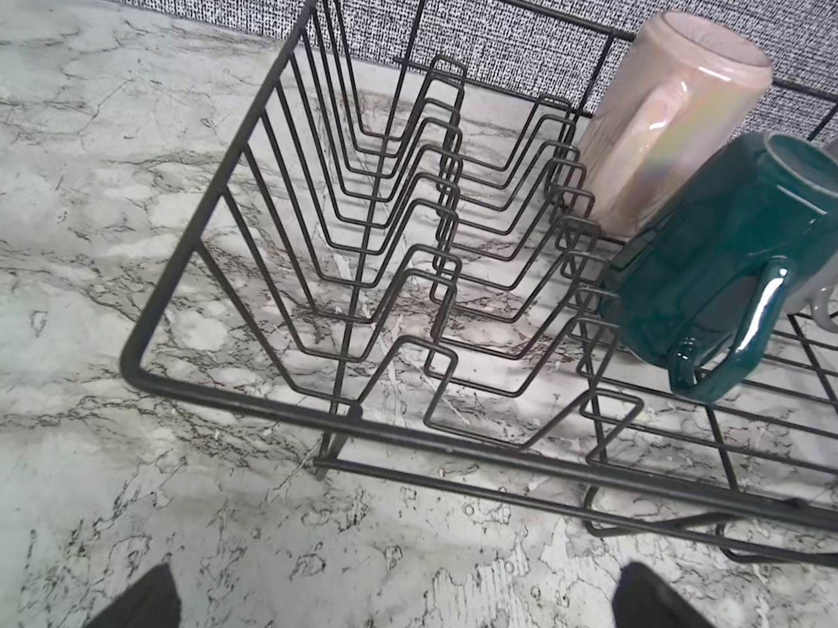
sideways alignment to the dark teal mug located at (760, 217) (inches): 7 to the right
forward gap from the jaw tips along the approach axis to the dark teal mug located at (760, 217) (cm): 15
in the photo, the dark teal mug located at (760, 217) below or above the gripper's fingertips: above
